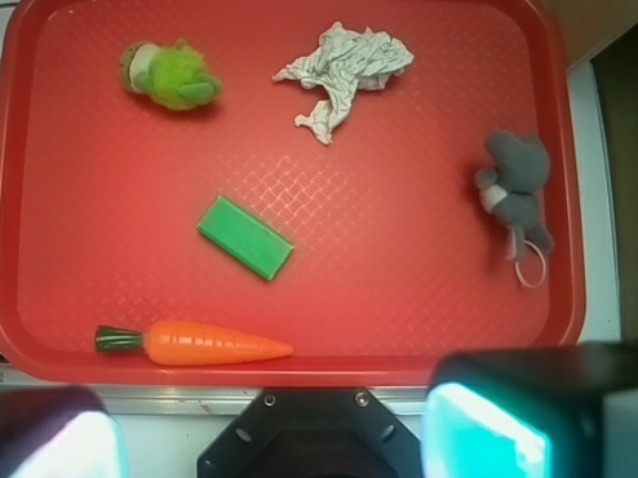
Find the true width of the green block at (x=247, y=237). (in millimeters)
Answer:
29 millimeters
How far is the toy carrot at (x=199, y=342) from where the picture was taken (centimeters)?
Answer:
27.6 centimeters
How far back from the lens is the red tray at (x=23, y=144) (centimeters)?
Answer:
30.0 centimeters
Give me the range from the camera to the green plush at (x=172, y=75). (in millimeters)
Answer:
271 millimeters
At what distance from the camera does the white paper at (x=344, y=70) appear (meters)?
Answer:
0.282 meters
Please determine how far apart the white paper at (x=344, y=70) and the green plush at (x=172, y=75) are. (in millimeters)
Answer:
113 millimeters
